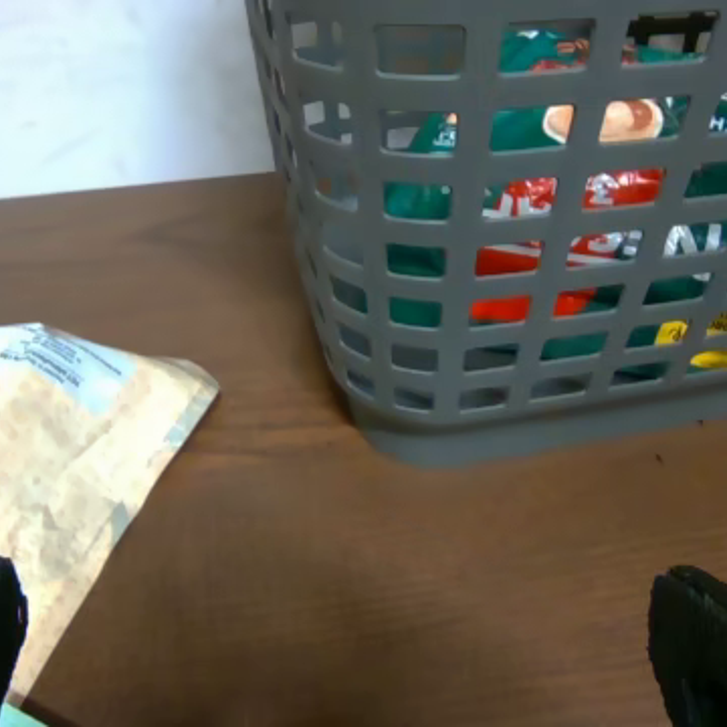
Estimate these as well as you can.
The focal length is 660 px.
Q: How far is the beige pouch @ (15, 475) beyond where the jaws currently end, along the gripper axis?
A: 157 millimeters.
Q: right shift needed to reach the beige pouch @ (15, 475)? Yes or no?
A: No.
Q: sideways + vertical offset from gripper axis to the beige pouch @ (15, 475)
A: Left: 136 millimeters and down: 91 millimeters.
